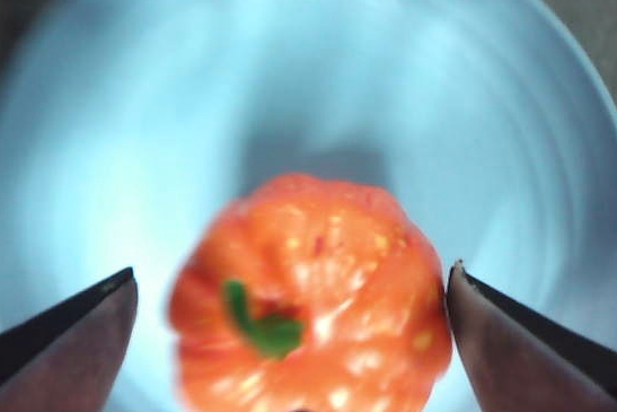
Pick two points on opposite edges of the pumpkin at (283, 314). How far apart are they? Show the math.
True span ≈ 7.0 cm
Endpoints: (167, 314), (443, 314)
Span in pixels = 443 - 167 = 276 px
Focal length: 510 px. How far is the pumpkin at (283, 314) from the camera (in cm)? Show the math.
Distance from the camera = focal length * true span / span in pixels = 510 * 7.0 / 276 = 12.9 cm
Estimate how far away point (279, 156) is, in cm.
17.7
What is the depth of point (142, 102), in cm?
17.5
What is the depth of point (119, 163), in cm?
17.9
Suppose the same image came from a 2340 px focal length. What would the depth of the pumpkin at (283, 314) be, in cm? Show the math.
Distance from the camera = focal length * true span / span in pixels = 2340 * 7.0 / 276 = 59.3 cm
